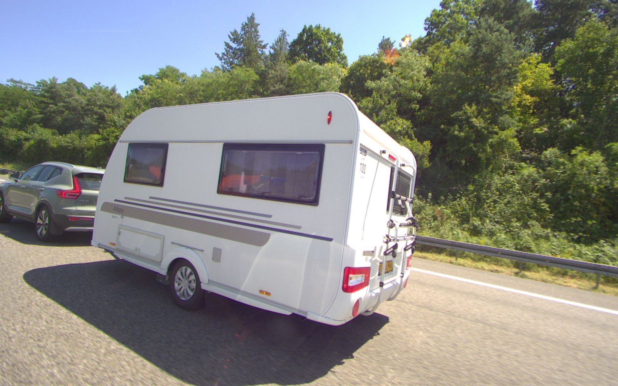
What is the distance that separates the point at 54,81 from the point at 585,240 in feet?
225

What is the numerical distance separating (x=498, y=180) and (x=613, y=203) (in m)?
4.26

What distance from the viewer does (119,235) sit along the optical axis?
19.5ft

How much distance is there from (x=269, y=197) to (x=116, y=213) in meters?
4.17

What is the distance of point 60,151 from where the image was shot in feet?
132

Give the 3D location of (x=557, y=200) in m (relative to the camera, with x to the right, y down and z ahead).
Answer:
(11.02, -0.05, 14.15)

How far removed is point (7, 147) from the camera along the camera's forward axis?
164 feet

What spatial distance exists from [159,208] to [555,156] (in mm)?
19831

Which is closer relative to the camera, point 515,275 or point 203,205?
point 203,205

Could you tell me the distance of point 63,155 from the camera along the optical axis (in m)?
39.2

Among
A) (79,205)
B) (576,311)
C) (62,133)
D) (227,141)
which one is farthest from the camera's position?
(62,133)

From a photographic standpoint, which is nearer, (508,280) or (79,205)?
(79,205)

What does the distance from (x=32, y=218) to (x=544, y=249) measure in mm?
16272

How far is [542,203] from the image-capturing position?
48.5 ft

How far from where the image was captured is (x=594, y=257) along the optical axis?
11702 millimetres

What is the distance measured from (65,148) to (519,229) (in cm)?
4654

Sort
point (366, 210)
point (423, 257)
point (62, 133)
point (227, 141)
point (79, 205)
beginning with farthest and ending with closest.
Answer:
point (62, 133), point (79, 205), point (227, 141), point (366, 210), point (423, 257)

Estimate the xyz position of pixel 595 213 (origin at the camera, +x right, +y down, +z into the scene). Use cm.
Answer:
(1172, 45, 1305)

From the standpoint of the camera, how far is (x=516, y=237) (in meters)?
13.7

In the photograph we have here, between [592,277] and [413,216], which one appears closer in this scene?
[413,216]

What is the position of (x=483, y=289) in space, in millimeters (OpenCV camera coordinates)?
(4085, 1997, 7480)

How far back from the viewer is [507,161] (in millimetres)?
18426

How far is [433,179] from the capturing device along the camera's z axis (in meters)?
2.48
